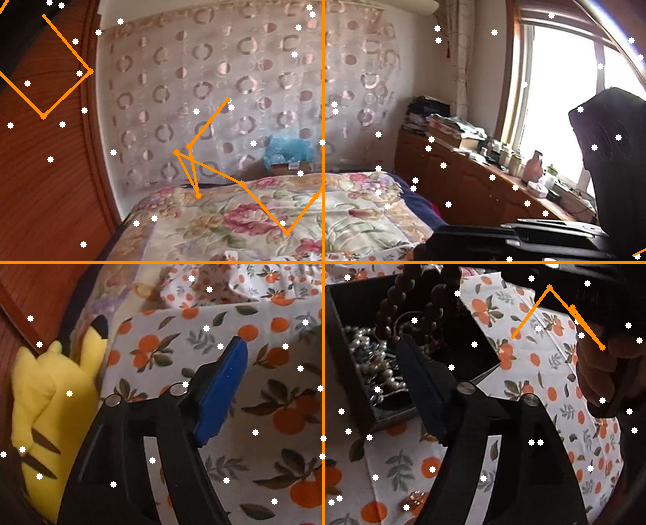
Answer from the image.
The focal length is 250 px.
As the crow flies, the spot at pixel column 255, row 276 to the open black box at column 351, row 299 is forty-seven centimetres.
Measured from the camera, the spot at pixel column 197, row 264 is sixty-nine centimetres away.
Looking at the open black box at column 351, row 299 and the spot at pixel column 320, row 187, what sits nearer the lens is the open black box at column 351, row 299.
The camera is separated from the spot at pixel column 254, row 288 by sixty-three centimetres.
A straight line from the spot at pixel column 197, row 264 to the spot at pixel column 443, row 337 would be sixty-nine centimetres long.
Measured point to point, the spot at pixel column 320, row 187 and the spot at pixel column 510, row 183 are one hundred six centimetres apart.
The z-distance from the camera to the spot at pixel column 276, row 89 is one hundred forty-one centimetres.
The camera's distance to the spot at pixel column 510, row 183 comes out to one hundred one centimetres.
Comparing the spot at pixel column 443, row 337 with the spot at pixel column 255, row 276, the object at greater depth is the spot at pixel column 255, row 276.
